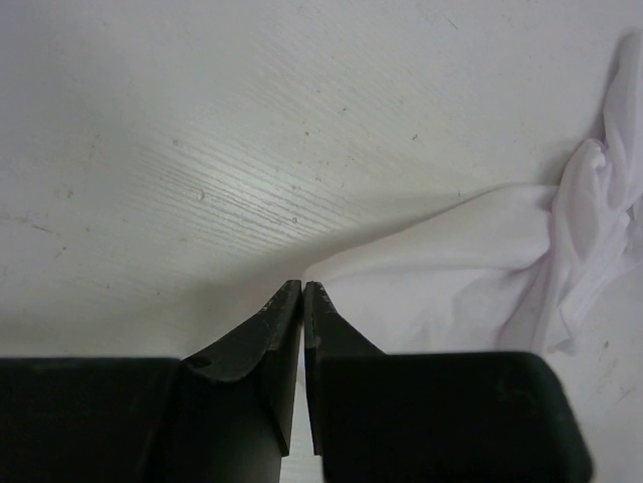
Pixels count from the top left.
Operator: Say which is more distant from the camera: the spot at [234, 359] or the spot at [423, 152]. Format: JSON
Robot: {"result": "spot at [423, 152]"}
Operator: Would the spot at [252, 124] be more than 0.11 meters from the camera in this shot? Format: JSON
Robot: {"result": true}
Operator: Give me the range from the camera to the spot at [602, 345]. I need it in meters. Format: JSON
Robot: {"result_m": 0.398}
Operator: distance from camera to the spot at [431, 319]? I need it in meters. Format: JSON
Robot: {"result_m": 0.257}
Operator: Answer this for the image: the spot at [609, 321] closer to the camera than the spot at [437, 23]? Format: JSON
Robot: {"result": false}
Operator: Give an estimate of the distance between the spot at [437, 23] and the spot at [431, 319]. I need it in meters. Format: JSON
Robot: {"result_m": 0.193}
